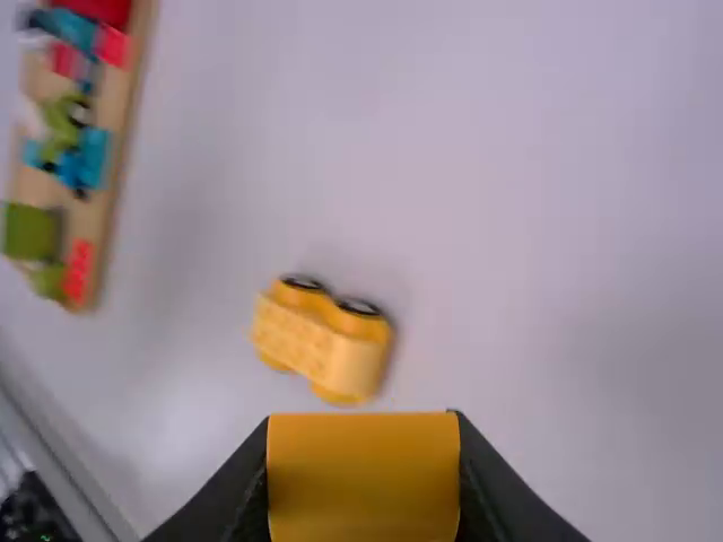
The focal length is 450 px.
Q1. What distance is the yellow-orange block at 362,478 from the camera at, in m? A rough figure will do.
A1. 0.07m

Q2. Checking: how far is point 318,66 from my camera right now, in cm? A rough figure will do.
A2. 31cm

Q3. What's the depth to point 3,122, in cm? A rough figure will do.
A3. 65cm

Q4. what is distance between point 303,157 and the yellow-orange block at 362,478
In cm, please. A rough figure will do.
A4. 27cm

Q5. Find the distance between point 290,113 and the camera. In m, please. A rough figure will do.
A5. 0.32m

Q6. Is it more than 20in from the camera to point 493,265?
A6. nope

